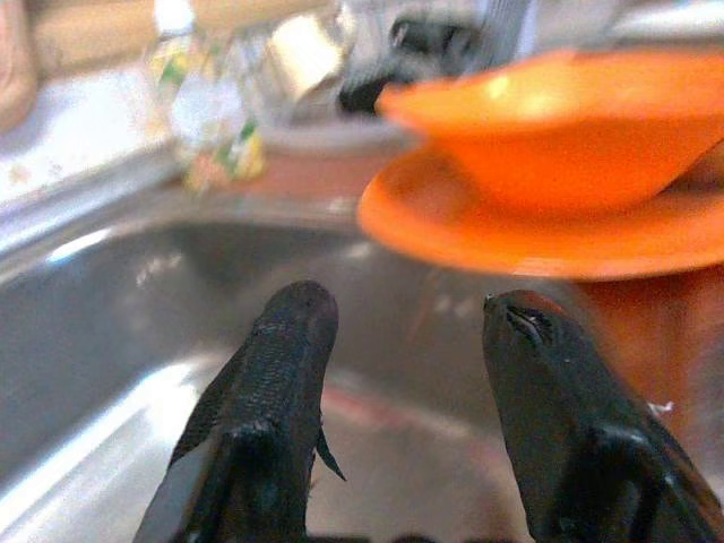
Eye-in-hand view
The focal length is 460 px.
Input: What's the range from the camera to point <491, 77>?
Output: ~0.309 m
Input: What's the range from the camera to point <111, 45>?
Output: ~0.421 m
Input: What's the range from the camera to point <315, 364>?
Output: ~0.075 m
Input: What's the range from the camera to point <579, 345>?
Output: ~0.073 m
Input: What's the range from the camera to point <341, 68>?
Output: ~0.495 m
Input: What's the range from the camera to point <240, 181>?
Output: ~0.404 m
